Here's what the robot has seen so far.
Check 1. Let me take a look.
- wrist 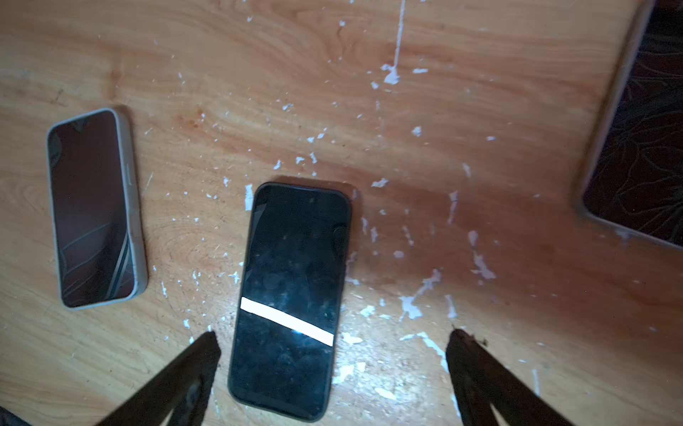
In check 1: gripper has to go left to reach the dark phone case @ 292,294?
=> yes
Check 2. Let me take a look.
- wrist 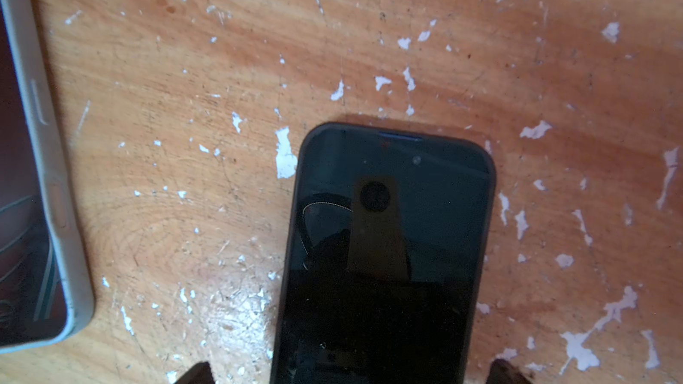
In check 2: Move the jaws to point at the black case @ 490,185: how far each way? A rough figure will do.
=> 5 cm right, 5 cm up
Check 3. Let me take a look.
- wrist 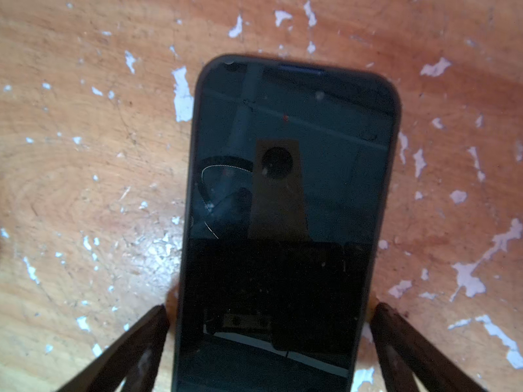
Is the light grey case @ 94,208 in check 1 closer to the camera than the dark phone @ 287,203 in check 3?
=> no
